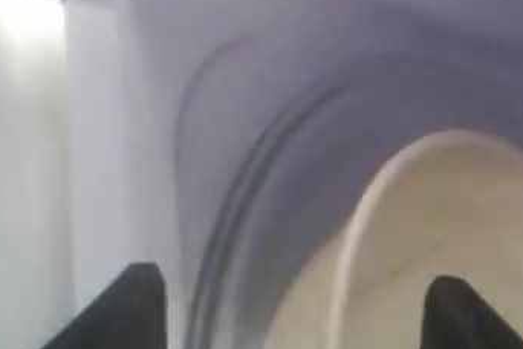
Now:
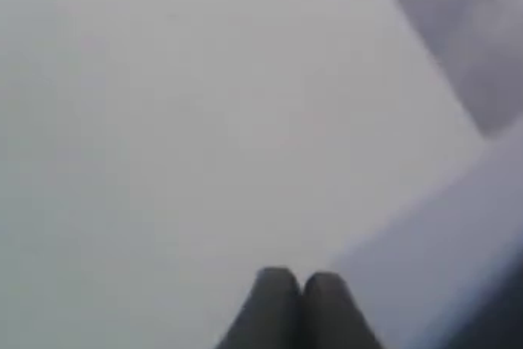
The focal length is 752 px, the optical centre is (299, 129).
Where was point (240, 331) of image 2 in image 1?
on the gripper
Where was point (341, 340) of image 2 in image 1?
on the gripper
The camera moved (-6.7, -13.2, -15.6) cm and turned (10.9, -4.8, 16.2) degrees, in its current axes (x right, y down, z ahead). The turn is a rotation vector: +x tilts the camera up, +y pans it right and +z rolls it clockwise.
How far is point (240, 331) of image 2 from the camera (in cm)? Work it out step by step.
Match in image 1: it moves with the camera, so can't triangulate
Estimated depth ≈ 9.6 cm
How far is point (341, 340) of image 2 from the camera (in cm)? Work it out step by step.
Match in image 1: it moves with the camera, so can't triangulate
Estimated depth ≈ 9.3 cm
